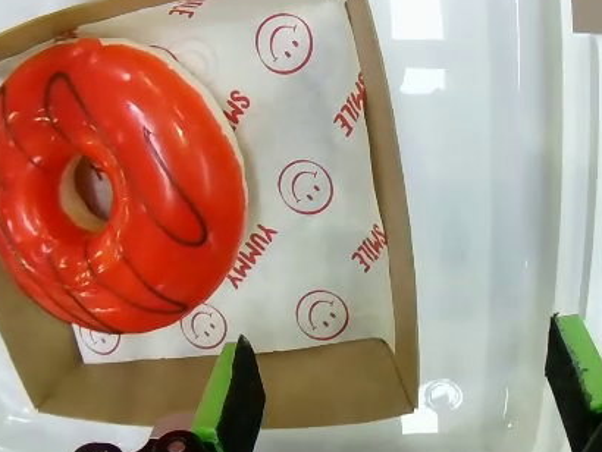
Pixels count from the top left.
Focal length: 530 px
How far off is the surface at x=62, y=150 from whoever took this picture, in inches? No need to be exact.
Roughly 6 in from the viewpoint.
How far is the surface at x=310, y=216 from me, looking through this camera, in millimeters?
I'd say 170 mm.
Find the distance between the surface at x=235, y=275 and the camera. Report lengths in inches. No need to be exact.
Depth: 7 in.
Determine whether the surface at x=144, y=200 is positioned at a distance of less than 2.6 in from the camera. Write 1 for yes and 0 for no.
0
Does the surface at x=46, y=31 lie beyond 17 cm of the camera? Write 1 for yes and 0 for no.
0
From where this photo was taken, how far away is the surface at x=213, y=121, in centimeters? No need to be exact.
Looks like 14 cm.
